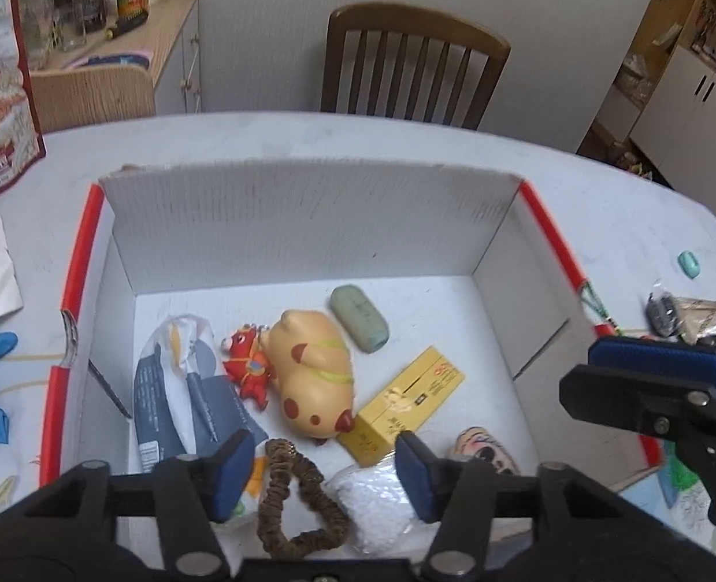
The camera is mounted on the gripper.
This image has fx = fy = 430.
Prompt: Work out whether the point at 604,156 or the point at 240,98 is the more distant one.
[A] the point at 604,156
[B] the point at 240,98
Response: [A]

Prompt: Along the viewing direction, how far away is the point at 494,4?
[A] 1664mm
[B] 938mm
Response: [B]

Prompt: Quick one: depth of the point at 619,357?
[A] 129mm
[B] 255mm
Response: [A]

Prompt: What is the depth value of the point at 319,542?
[A] 385mm
[B] 186mm
Response: [B]

